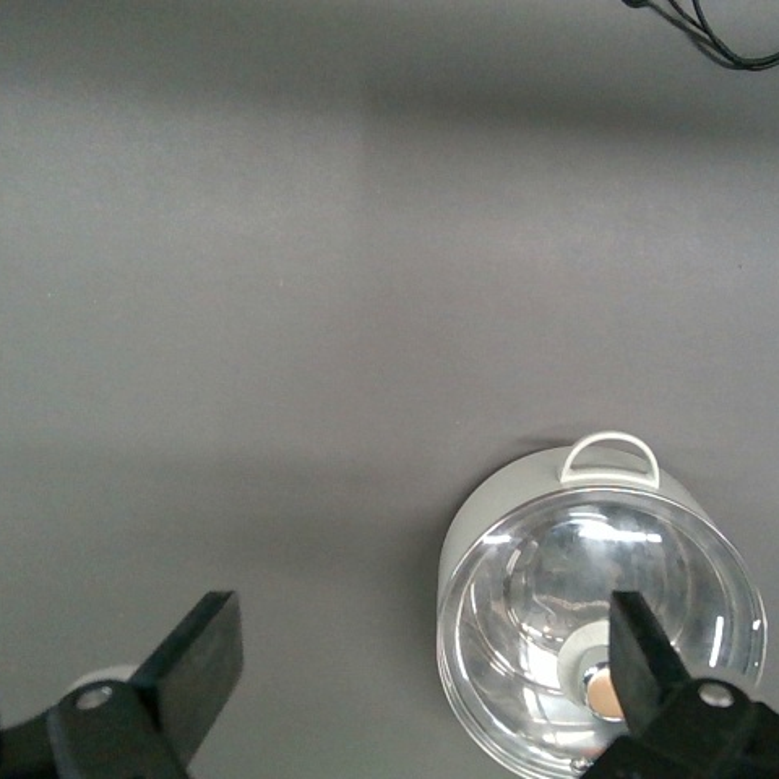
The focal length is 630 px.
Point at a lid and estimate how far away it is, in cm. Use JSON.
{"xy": [523, 609], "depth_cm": 57.1}
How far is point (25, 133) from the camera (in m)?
0.542
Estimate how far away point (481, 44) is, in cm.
52.7
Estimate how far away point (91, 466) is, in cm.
58.1
